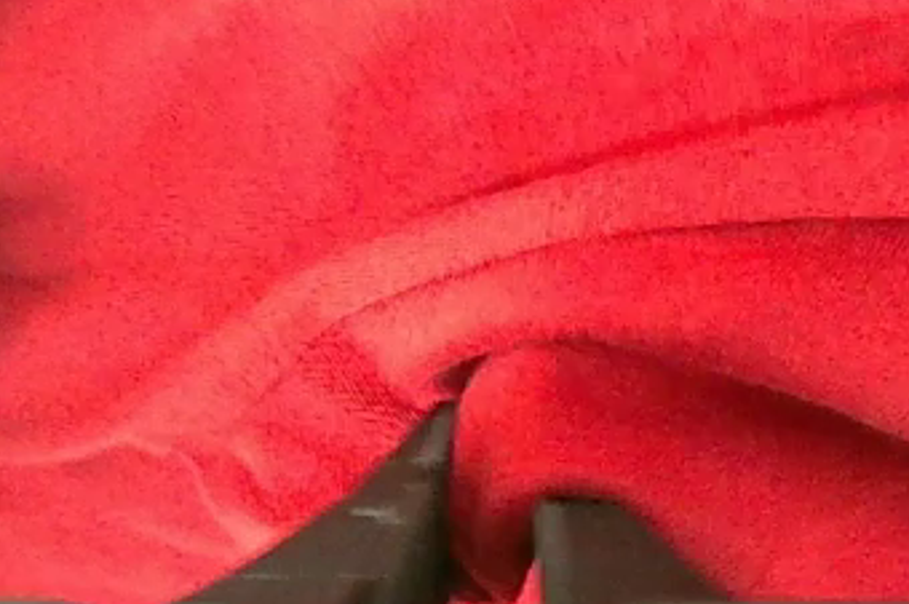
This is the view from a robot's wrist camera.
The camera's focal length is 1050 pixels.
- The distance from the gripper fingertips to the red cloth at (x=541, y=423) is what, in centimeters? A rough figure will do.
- around 2 centimeters
